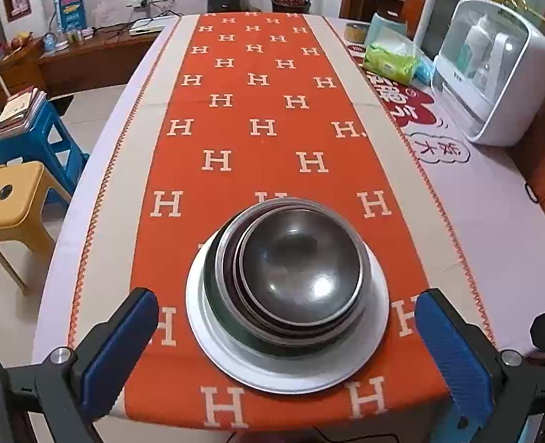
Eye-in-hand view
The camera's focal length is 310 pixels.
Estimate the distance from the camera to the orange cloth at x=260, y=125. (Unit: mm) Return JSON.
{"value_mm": 526}

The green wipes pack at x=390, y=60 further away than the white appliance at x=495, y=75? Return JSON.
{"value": true}

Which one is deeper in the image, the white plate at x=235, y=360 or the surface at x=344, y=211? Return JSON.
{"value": "surface at x=344, y=211"}

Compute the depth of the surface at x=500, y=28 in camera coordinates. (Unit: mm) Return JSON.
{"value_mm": 413}

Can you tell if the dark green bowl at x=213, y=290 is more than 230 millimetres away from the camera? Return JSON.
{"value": true}

